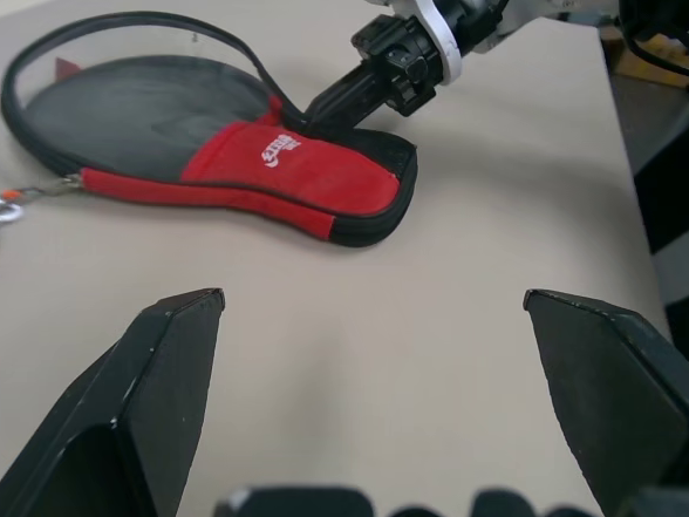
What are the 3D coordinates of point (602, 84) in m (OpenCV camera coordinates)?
(0.277, -0.186, 0.490)

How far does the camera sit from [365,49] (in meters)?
0.295

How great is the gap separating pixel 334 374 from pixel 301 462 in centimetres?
3.9

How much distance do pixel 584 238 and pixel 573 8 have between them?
143mm

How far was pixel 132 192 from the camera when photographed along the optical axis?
24.9 centimetres

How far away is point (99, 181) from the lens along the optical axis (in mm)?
248

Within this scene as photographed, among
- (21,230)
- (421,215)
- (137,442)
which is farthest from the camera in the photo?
(421,215)

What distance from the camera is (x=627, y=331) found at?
0.072 m

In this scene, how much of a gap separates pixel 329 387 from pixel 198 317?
0.371 ft

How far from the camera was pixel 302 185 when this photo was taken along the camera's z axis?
260 mm

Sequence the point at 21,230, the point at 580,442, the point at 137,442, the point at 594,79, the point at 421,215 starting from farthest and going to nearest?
the point at 594,79 → the point at 421,215 → the point at 21,230 → the point at 580,442 → the point at 137,442

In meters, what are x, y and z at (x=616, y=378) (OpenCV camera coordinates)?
(0.043, 0.019, 0.071)

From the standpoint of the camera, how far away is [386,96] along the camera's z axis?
0.306 metres

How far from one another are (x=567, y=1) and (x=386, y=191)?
0.163m

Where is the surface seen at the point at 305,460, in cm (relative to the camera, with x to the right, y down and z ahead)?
(-1.4, 7.5, 16.7)

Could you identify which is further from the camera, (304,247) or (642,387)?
(304,247)

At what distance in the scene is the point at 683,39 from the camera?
27.0 cm

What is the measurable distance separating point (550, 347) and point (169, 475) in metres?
0.075

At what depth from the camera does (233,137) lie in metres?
0.283

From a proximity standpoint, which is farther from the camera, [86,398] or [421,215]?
[421,215]

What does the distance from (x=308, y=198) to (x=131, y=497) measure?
20.3cm

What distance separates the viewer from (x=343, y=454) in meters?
0.172

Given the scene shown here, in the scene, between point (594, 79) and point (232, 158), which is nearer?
point (232, 158)
